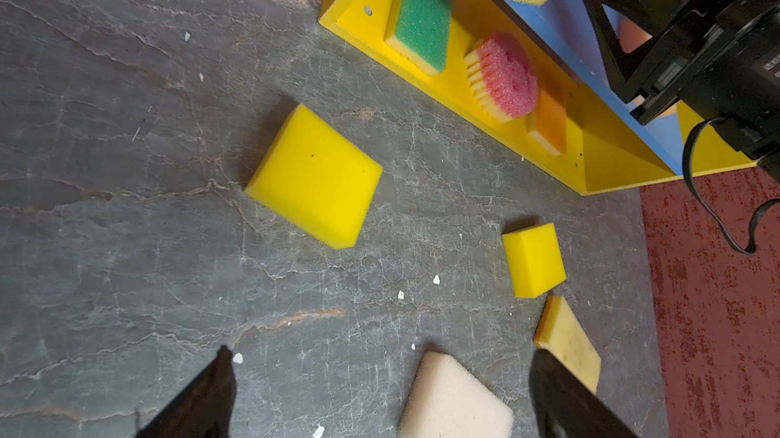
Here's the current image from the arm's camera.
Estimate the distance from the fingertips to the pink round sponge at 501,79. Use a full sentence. The Euclidean distance from the gripper fingertips to the pink round sponge at 501,79 is 0.381 m.
